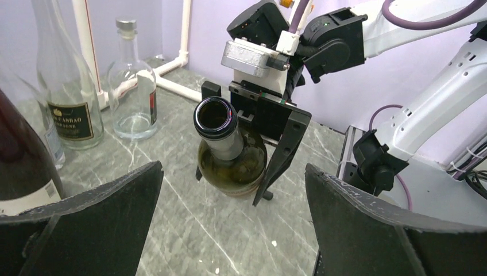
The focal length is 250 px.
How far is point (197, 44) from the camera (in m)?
0.836
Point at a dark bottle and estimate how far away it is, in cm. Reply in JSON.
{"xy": [31, 188], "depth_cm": 29.0}
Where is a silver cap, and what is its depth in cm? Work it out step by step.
Pixel: (126, 23)
Opposite edges: (116, 23), (136, 23)
Size in pixels = 136 - 116 = 20 px
Physical size ~ 3.2 cm
Distance from the camera = focal length * physical size / size in pixels = 250 * 3.2 / 20 = 40.0 cm
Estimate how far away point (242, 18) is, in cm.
30.3
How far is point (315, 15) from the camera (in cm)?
64.8
